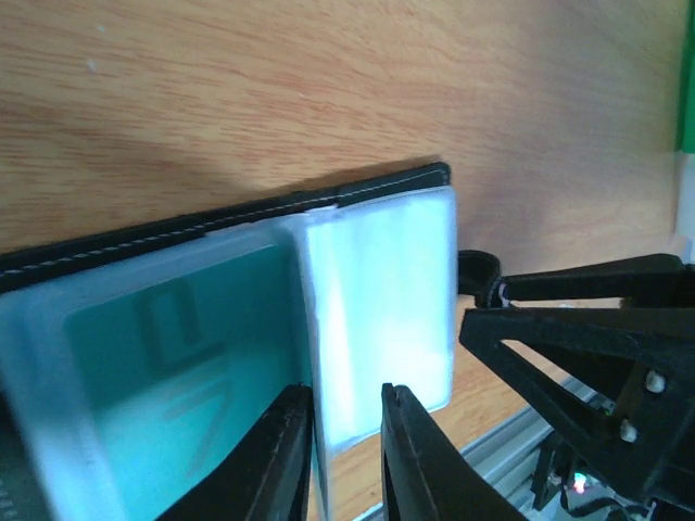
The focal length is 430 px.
Input: Depth reading at the point at column 341, row 290? I need it in cm.
Output: 13.2
Input: What's the distance to the point at column 678, row 45 from the camera position? I need it in cm.
Output: 32.1
Input: Let me know how far beyond the point at column 648, row 332 the point at column 660, row 22 sits along the viewing direction. I need it in cm.
Output: 16.0
Input: Tell me the distance from the viewpoint to the point at column 207, row 28. I need it in cm.
Output: 9.8
Input: What's the range from the camera to the point at column 488, row 468? I need it in cm.
Output: 29.5
